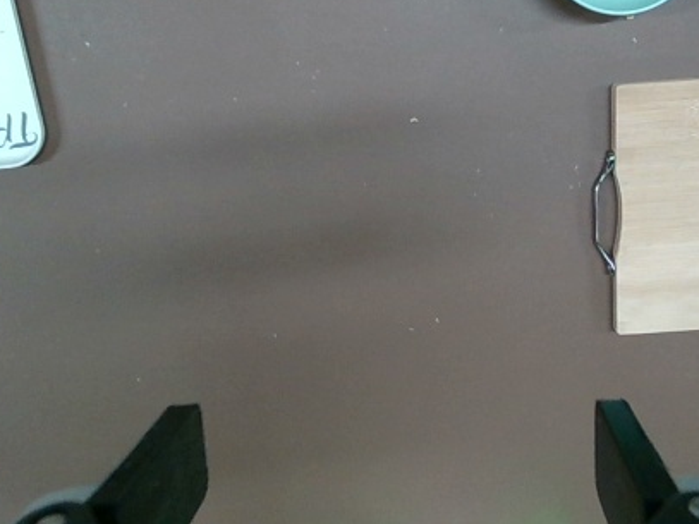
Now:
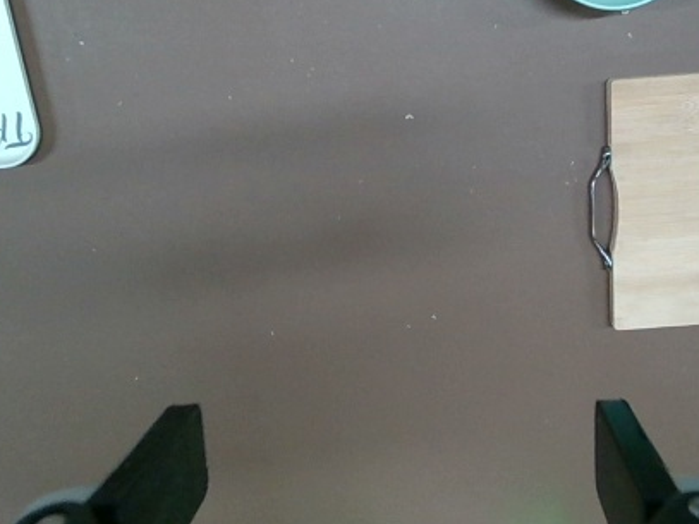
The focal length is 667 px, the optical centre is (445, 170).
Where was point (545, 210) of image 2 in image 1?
[548, 214]
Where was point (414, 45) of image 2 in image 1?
[420, 48]
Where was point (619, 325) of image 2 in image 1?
[621, 329]
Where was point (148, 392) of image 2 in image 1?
[150, 393]
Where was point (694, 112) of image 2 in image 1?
[698, 117]
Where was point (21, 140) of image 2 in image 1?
[26, 140]
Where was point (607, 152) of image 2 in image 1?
[611, 156]
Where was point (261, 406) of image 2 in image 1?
[263, 408]
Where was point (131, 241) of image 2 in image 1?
[135, 242]
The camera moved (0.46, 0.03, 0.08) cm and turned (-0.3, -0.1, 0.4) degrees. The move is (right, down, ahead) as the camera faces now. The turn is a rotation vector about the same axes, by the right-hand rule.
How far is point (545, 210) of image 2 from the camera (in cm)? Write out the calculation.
Same point in image 1: (548, 214)
Lens distortion: small
Corrected for the turn = (548, 214) rotated by (0.3, 0.1, -0.4) degrees = (549, 210)
Parallax in x = 549 - 545 = 4 px, too small to triangulate
Depth by eye ~ 61.3 cm
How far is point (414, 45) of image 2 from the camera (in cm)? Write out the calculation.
Same point in image 1: (420, 48)
Lens distortion: small
Corrected for the turn = (420, 48) rotated by (0.3, 0.1, -0.4) degrees = (420, 45)
Parallax in x = 420 - 414 = 6 px, too small to triangulate
Depth by eye ~ 57.9 cm
